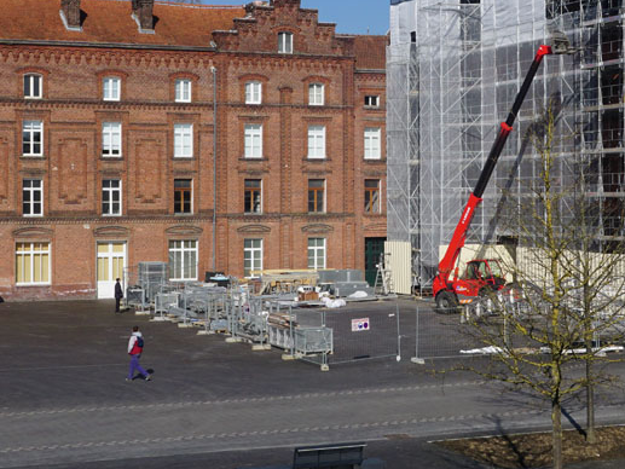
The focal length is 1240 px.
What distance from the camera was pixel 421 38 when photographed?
55520mm

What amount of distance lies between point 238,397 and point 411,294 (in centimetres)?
2653

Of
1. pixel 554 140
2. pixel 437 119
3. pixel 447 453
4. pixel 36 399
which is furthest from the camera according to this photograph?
pixel 437 119

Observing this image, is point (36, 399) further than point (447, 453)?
Yes

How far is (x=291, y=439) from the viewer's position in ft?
81.9

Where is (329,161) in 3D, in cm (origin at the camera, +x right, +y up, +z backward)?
(84, 361, -6097)

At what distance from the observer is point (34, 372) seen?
1355 inches

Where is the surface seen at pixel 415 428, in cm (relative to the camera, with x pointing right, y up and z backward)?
(216, -406, -2608)

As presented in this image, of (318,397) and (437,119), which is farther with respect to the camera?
(437,119)

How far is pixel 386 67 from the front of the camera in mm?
61038

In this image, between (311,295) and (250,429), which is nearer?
(250,429)

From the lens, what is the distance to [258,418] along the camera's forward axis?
2728 cm

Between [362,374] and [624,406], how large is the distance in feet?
26.3

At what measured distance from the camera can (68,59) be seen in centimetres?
5606

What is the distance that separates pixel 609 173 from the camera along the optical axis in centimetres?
4535

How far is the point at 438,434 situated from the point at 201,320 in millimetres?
20580

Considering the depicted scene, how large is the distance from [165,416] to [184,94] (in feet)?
107

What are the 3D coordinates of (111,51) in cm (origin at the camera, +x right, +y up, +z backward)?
(-919, 841, -5684)

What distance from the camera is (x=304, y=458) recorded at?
2091 cm

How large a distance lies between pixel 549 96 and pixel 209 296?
14.8 m

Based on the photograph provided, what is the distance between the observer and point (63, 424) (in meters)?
26.8

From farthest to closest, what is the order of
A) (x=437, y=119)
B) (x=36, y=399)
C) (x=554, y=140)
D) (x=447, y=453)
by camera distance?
(x=437, y=119) → (x=554, y=140) → (x=36, y=399) → (x=447, y=453)

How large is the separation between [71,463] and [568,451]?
30.0 ft
